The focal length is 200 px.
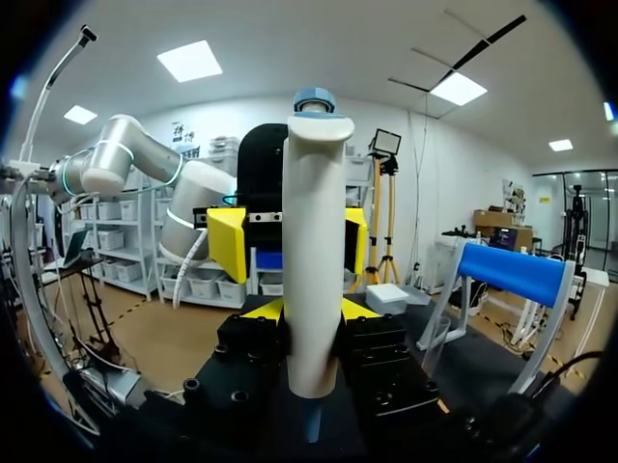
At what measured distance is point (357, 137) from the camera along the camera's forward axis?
238.6cm

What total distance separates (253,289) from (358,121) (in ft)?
7.799

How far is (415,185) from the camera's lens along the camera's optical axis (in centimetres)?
248.5

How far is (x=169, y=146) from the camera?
218.7 cm

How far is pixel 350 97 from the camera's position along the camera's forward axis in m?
2.349

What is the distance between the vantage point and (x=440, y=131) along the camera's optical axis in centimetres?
248.9

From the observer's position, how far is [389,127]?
2414 mm

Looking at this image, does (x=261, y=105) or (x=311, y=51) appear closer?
(x=311, y=51)

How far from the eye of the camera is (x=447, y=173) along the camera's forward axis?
2527 millimetres

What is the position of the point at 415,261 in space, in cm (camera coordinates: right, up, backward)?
(141.9, -51.1, -253.7)

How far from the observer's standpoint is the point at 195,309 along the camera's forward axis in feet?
6.005

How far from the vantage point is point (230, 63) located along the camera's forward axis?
1.507 meters

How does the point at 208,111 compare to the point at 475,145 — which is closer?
the point at 208,111

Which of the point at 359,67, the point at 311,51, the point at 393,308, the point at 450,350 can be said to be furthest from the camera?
the point at 359,67

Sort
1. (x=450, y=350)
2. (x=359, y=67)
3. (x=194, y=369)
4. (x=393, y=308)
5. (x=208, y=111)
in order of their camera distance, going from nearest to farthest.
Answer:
(x=450, y=350), (x=393, y=308), (x=194, y=369), (x=359, y=67), (x=208, y=111)

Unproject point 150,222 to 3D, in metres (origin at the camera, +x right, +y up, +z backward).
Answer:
(-2.102, 0.034, -2.013)

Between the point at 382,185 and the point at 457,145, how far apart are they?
1692mm

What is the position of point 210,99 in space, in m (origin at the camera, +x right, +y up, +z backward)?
(-1.430, 1.756, -2.198)

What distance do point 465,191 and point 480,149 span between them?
0.994 metres

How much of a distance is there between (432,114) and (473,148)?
3.446 ft

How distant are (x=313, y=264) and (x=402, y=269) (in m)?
2.788

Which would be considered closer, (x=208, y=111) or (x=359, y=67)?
(x=359, y=67)

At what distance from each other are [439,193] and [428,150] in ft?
2.108
